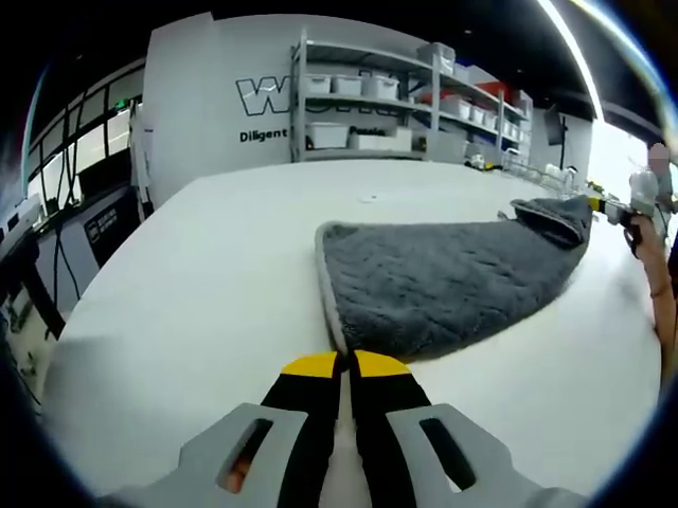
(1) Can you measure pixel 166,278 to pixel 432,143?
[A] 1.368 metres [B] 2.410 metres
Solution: B
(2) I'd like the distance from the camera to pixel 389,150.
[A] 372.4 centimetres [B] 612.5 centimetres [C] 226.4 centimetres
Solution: C
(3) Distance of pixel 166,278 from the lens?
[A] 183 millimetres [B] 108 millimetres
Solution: A
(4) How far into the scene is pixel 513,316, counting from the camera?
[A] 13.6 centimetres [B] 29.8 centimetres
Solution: A
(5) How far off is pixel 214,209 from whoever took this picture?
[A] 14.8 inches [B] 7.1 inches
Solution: A
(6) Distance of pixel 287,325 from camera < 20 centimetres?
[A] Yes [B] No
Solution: A
